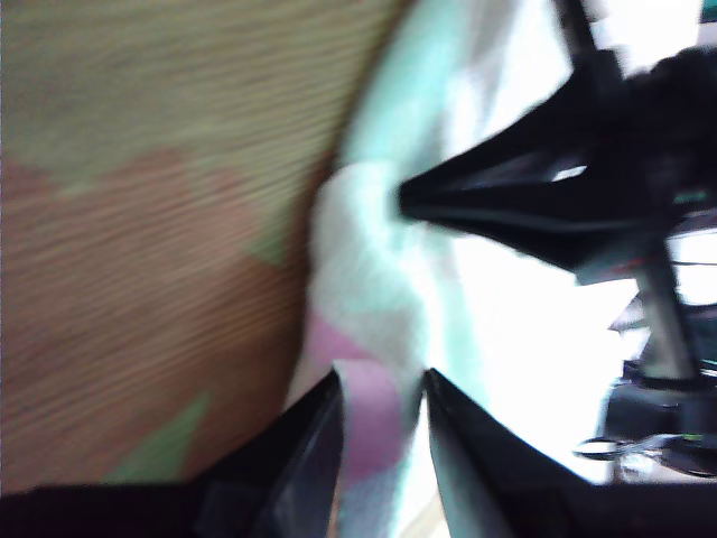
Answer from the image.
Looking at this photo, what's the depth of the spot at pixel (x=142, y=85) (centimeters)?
Depth: 11.4 cm.

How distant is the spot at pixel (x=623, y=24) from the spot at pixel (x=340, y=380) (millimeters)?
About 410 mm, straight-line.

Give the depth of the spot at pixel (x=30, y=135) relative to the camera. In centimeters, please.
Approximately 9.8 cm.

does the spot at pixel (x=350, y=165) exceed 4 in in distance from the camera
Yep

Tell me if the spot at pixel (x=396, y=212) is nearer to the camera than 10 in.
Yep

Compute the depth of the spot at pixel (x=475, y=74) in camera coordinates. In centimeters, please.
It's roughly 22.9 cm from the lens.

